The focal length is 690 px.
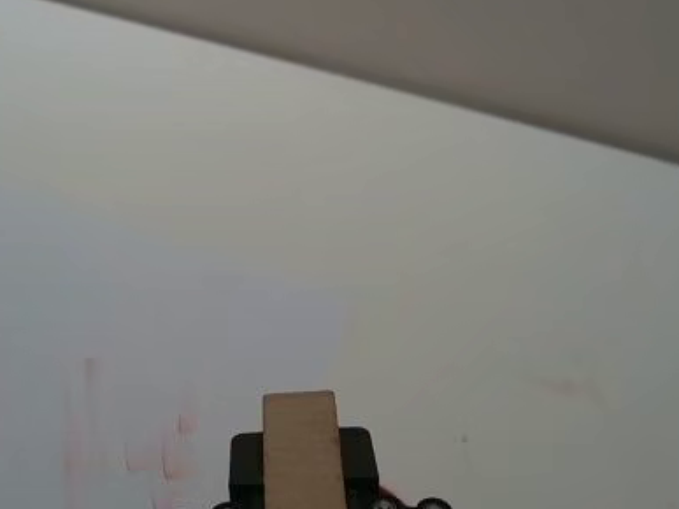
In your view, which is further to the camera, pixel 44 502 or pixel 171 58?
pixel 171 58

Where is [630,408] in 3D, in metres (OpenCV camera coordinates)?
(0.104, 0.055, 0.252)

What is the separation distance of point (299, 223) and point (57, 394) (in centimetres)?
12.6

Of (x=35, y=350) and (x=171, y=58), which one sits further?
(x=171, y=58)

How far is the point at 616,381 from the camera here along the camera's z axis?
26.1cm

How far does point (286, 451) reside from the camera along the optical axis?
0.150 metres

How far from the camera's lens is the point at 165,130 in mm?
340

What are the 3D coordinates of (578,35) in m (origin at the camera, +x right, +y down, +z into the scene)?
(0.121, -0.111, 0.364)

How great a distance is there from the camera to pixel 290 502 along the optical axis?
142mm

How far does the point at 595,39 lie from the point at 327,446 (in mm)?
291

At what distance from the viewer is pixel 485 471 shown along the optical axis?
0.223 m

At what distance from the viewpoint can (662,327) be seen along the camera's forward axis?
287 mm

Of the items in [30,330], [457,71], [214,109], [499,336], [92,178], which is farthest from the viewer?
[457,71]

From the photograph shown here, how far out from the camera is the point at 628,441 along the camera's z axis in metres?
0.241

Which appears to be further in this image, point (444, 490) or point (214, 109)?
point (214, 109)

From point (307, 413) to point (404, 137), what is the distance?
0.756 feet

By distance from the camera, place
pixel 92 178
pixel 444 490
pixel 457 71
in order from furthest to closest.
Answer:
pixel 457 71 → pixel 92 178 → pixel 444 490

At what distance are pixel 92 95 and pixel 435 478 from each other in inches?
10.28

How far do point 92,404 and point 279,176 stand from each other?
14.5 centimetres

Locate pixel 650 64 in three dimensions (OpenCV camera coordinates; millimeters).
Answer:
(156, -96, 362)

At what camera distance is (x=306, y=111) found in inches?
14.51

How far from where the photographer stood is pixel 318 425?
0.509 feet

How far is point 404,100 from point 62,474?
274mm
